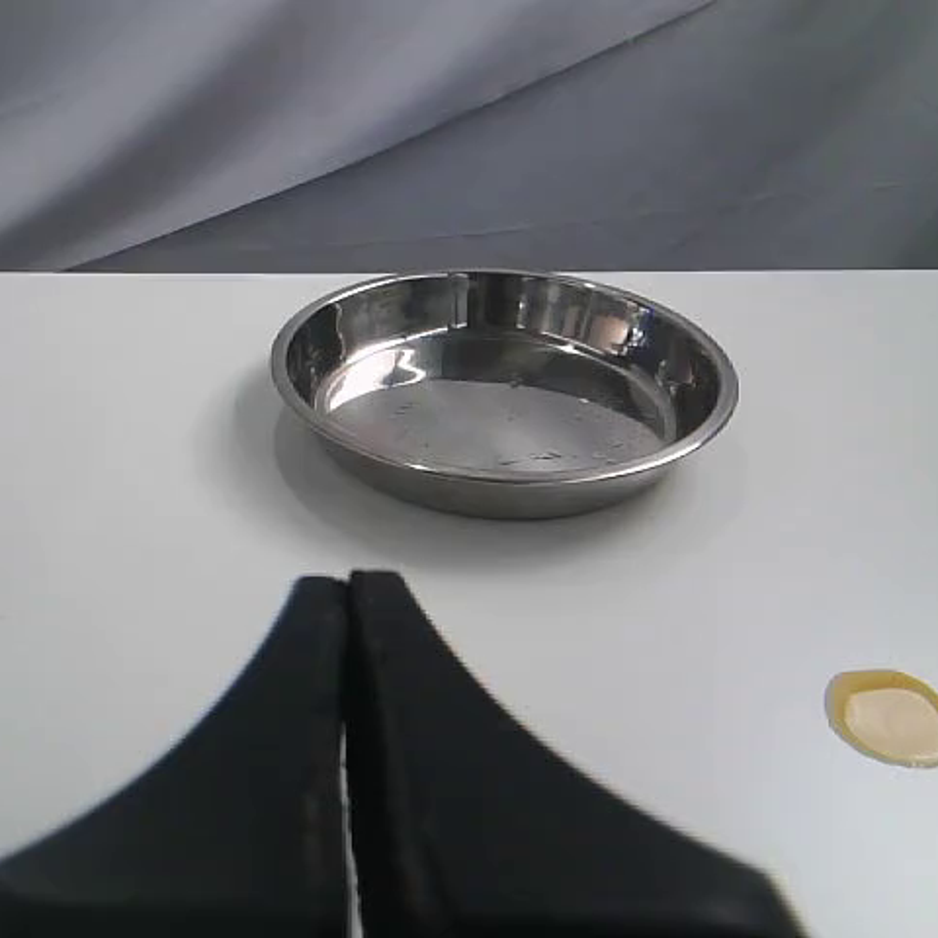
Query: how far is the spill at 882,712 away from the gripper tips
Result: approximately 12.0 inches
